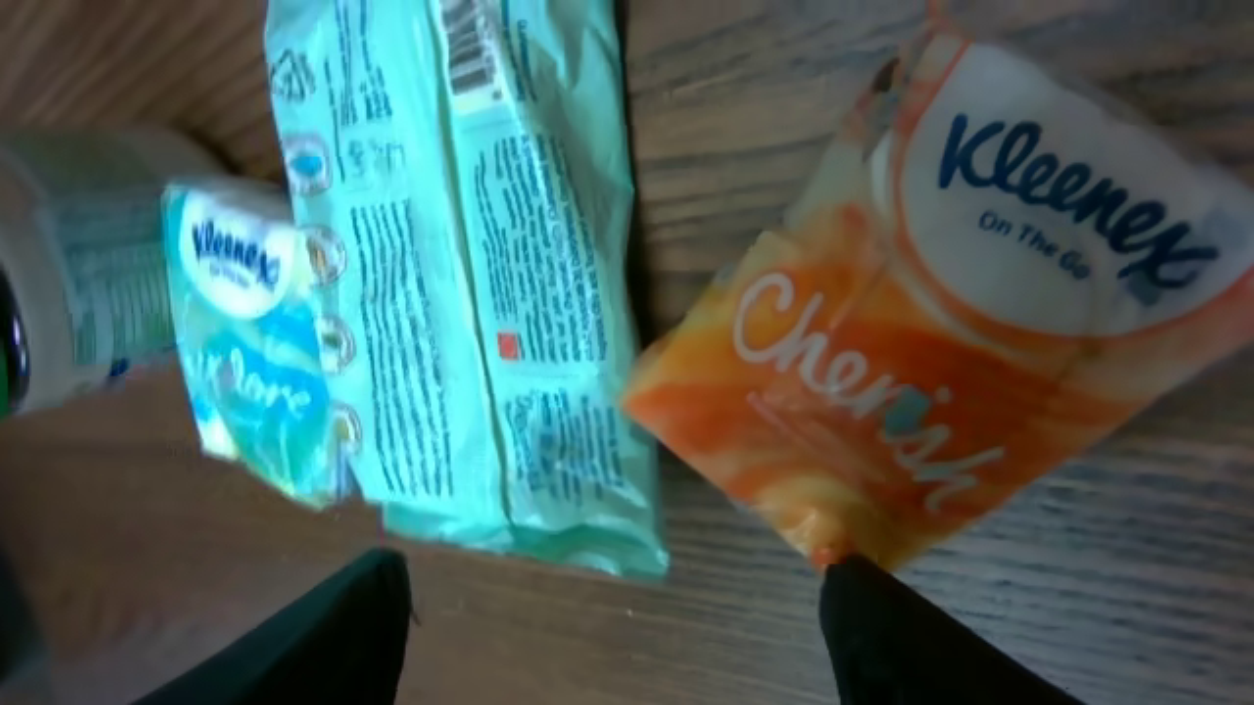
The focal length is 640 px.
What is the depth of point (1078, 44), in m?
0.088
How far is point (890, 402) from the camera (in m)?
0.087
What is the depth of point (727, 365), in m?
0.092
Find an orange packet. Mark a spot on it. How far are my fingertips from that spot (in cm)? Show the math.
Where the fingertips would meet: pixel (620, 583), depth ≈ 9.5 cm
Orange packet: pixel (994, 284), depth ≈ 7.9 cm
Ahead = object depth - fingertip depth = 7.9 - 9.5 = -1.6 cm
Right of the fingertips ≈ 4.7 cm
Down from the fingertips ≈ -4.3 cm
Straight-line distance = √(ahead² + right² + down²) = √((-1.6)² + 4.7² + (-4.3)²) = 6.6 cm
